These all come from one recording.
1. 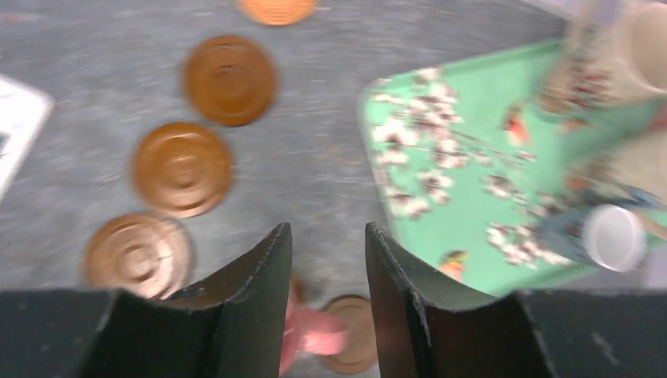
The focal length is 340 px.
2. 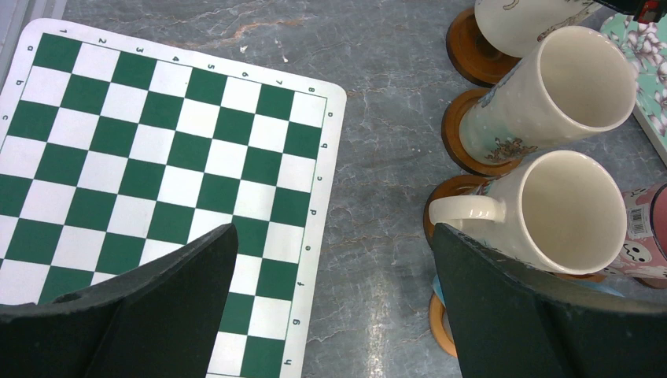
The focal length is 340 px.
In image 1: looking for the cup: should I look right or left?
Right
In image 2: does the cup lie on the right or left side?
Right
